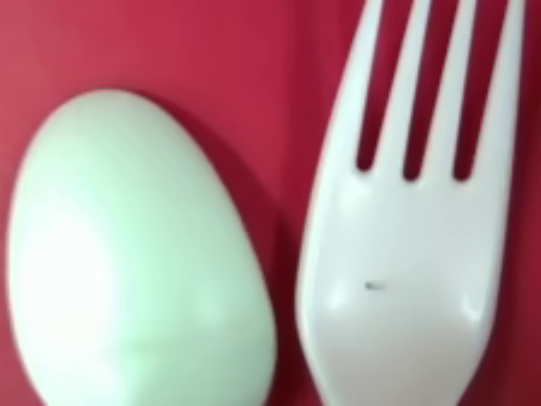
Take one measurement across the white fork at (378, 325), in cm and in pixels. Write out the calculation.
True size ≈ 2.4 cm
Opposite edges: (298, 315), (485, 339)
Apparent size = √((485 − 298)² + (339 − 315)²) = 189 px
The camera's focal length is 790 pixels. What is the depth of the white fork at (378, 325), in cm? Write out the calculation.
Distance from the camera = focal length × true size / apparent size = 790 × 2.4 / 189 = 10.0 cm
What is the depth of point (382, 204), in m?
0.097
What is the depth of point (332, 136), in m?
0.098
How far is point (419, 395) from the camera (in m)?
0.101
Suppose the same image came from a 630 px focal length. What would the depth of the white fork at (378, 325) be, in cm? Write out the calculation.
Distance from the camera = focal length × true size / apparent size = 630 × 2.4 / 189 = 8.0 cm
